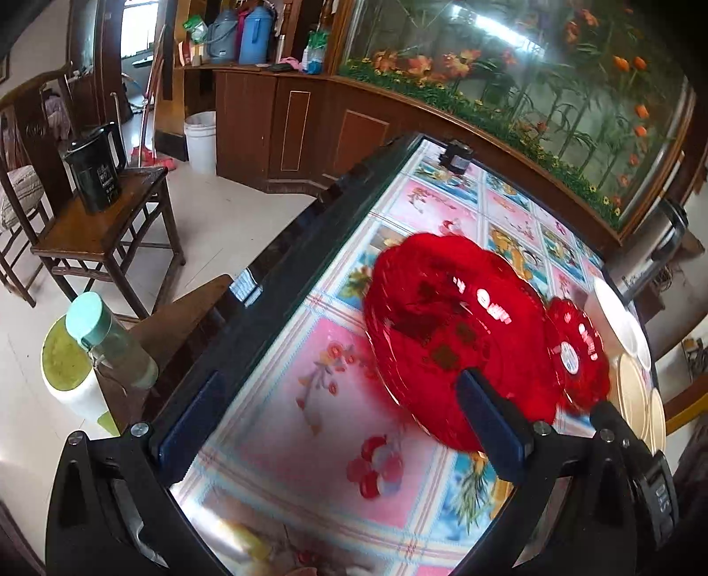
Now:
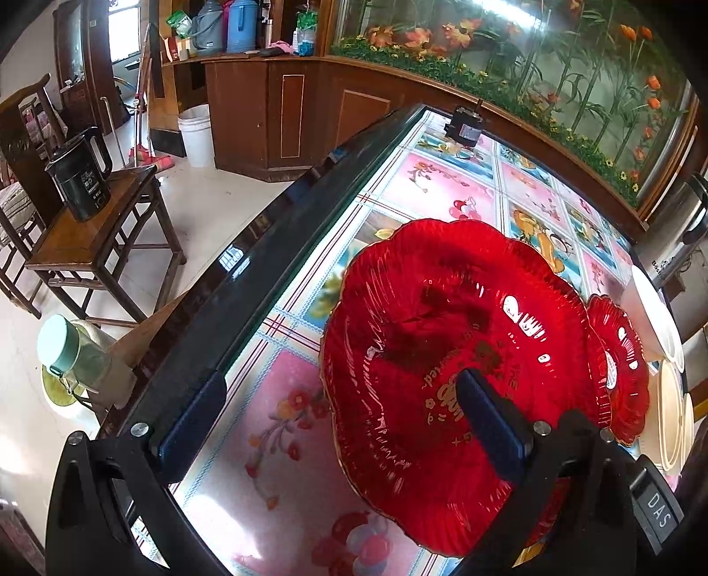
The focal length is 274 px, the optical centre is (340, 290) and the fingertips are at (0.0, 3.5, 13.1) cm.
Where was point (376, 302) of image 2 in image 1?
[390, 290]
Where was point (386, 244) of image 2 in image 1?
[396, 250]
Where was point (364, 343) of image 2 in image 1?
[381, 314]
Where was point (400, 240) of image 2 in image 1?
[404, 248]
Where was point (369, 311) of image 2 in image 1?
[385, 295]
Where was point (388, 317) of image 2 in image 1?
[396, 300]
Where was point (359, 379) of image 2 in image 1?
[379, 336]
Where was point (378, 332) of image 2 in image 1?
[391, 310]
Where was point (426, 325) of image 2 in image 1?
[421, 308]
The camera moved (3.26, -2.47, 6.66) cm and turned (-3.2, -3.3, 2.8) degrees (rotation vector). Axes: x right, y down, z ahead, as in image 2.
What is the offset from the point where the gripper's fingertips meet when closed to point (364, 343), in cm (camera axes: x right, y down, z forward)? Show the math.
Same point in image 1: (381, 314)
Lens distortion: small
Corrected for the turn = (381, 314) rotated by (3.2, 3.3, -2.8) degrees = (398, 296)
Parallax in y = 296 - 343 = -47 px
Pixels from centre = 296 - 290 = 6 px
Depth = (focal length * move down - pixels from centre * move ahead) / parallax = (274 * (-2.47) - 6 * 6.66) / (-47) = (-676.78 - 39.96) / (-47) = -716.74 / (-47) = 15.2 cm
Right of the camera = (x - centre x) * depth / focal length = (364 - 340) * 15.2 / 274 = 1.3 cm
Down from the camera = (y - centre y) * depth / focal length = (343 - 290) * 15.2 / 274 = 2.9 cm
From the fingertips = (right, down, depth) - fingertips = (1.3, 2.9, 15.2) - (0.0, 3.5, 13.1) = (1.3, -0.6, 2.1) cm
Between the fingers? no
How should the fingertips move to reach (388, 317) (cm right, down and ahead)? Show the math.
Same point in image 1: (396, 300)
Lens distortion: small
Corrected for the turn = (396, 300) rotated by (3.2, 3.3, -2.8) degrees = (413, 282)
Parallax in y = 282 - 317 = -35 px
Pixels from centre = 282 - 290 = -8 px
Depth = (focal length * move down - pixels from centre * move ahead) / parallax = (274 * (-2.47) - (-8) * 6.66) / (-35) = (-676.78 - (-53.28)) / (-35) = -623.5 / (-35) = 17.8 cm
Right of the camera = (x - centre x) * depth / focal length = (388 - 340) * 17.8 / 274 = 3.1 cm
Down from the camera = (y - centre y) * depth / focal length = (317 - 290) * 17.8 / 274 = 1.8 cm
From the fingertips = (right, down, depth) - fingertips = (3.1, 1.8, 17.8) - (0.0, 3.5, 13.1) = (3.1, -1.7, 4.7) cm
Between the fingers? no
